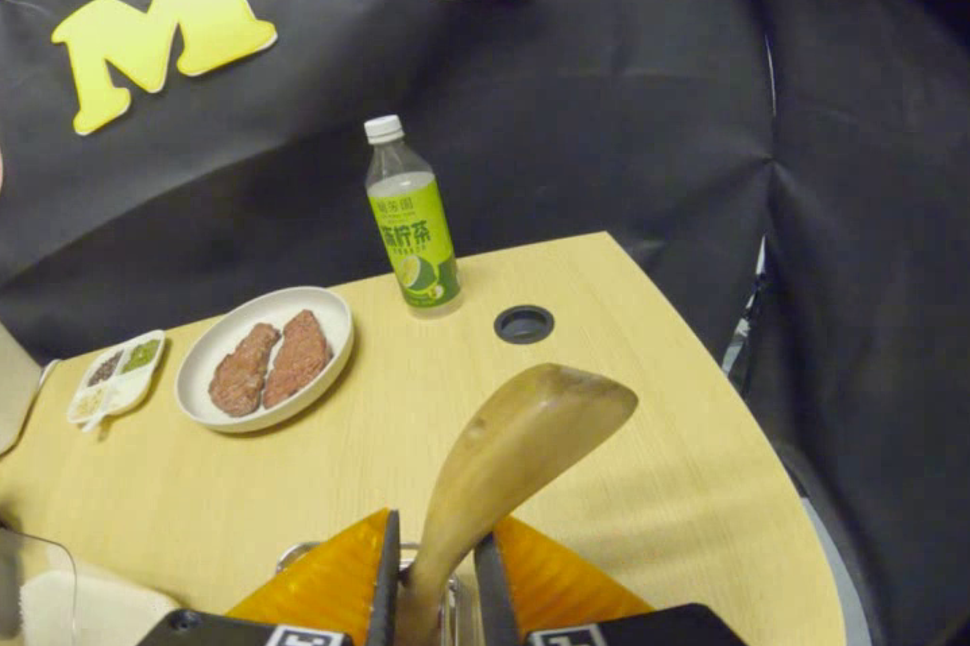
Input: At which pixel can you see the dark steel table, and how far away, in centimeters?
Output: I can't see the dark steel table here.
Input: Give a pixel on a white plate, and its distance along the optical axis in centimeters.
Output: (266,358), 43.4 cm
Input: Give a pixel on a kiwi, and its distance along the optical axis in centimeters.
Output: The camera can't see the kiwi from here.
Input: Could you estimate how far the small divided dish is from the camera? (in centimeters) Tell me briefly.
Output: Around 46.5 cm.
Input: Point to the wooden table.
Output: (644,486)
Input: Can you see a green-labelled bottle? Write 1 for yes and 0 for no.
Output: 1
